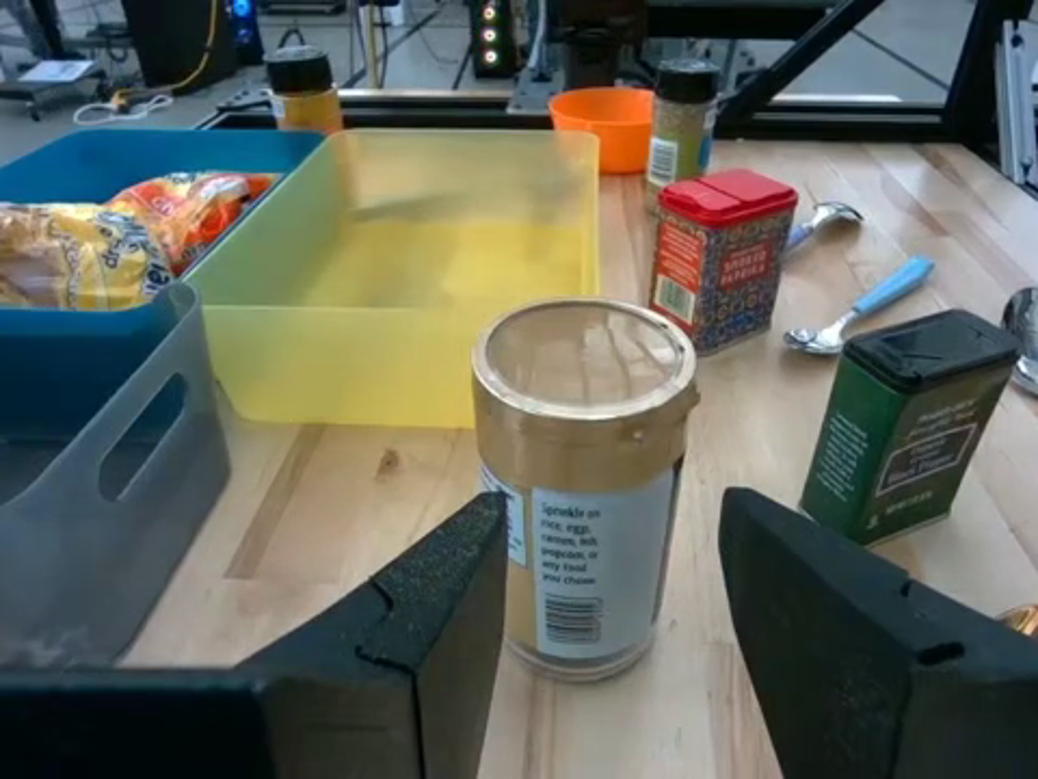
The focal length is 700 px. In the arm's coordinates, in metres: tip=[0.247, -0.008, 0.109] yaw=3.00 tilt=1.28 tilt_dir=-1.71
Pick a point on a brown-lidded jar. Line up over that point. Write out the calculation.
Brown-lidded jar: at (584, 509)
Where the gripper would land: below the image
Offset right in the image ≈ -0.002 m
Offset up in the image ≈ 0.049 m
Image right, in the arm's axes = (cos(yaw), sin(yaw)) = (cos(3.00), sin(3.00)) = (-0.990, 0.141)
Image up, in the arm's axes = (-sin(yaw), cos(yaw)) = (-0.141, -0.990)
Move = offset right × image right + offset up × image up = -0.002 × (-0.990, 0.141) + 0.049 × (-0.141, -0.990) = (-0.005, -0.049) m
New position = tip + move = (0.247, -0.008) + (-0.005, -0.049) = (0.242, -0.057) m
Length of the move = √((-0.005)² + (-0.049)²) = 0.049 m
Lined up to begin with (within 0.02 m)? 0.049 ≥ 0.02, so no
